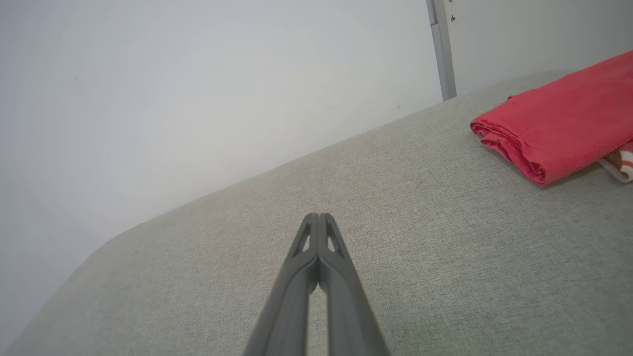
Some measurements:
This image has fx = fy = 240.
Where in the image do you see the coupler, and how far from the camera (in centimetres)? no coupler visible
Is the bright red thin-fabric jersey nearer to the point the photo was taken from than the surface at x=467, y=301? no
